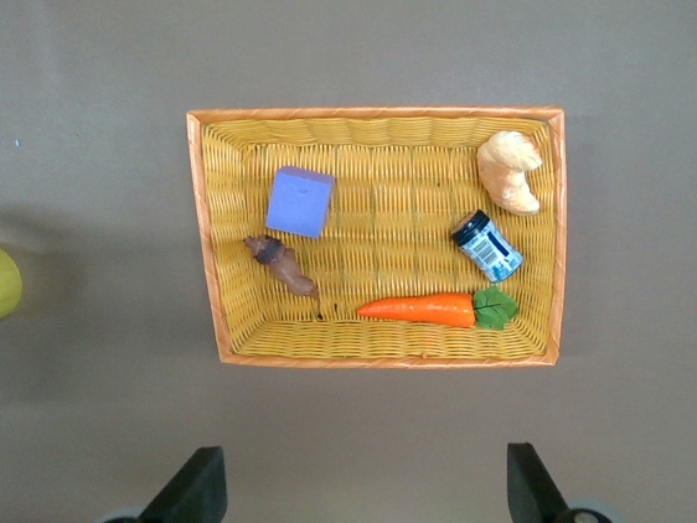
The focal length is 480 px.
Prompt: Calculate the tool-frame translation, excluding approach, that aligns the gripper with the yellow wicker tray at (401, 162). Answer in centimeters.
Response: right 1.6, up 14.6

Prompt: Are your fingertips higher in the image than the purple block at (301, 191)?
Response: no

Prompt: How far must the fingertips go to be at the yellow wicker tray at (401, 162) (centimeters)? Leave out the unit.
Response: 44.1

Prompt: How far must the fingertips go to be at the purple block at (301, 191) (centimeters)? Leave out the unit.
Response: 38.9

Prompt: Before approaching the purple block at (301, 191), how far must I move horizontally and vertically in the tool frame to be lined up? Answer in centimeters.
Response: left 9.0, up 11.0

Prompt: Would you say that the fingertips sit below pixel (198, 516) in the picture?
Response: no

